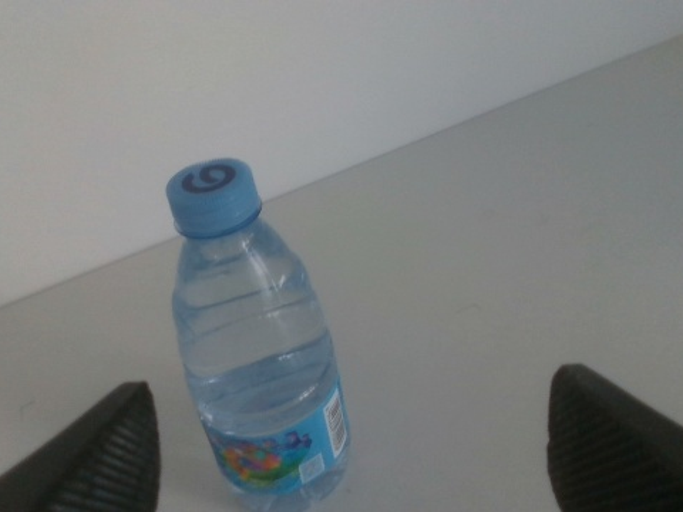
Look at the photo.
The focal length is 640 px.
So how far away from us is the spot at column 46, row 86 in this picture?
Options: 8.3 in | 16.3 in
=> 16.3 in
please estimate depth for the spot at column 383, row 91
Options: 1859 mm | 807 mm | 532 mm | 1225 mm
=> 532 mm
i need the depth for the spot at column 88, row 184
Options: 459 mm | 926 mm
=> 459 mm
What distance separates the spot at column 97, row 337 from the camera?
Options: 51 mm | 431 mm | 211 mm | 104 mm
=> 431 mm
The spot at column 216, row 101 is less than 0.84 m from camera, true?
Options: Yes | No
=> Yes
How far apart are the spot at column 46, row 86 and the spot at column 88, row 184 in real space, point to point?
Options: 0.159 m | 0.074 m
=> 0.074 m
